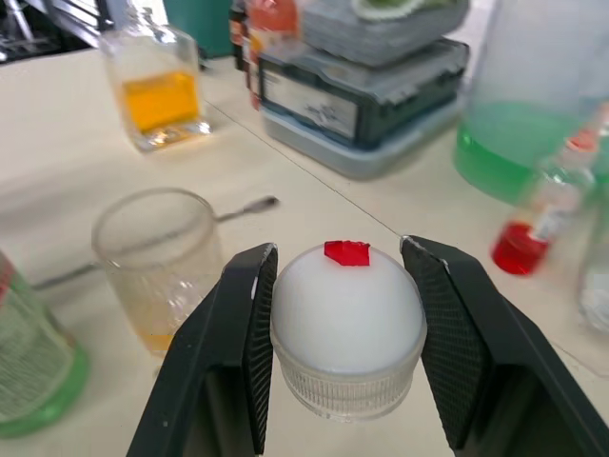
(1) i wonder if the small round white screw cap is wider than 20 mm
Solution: Yes.
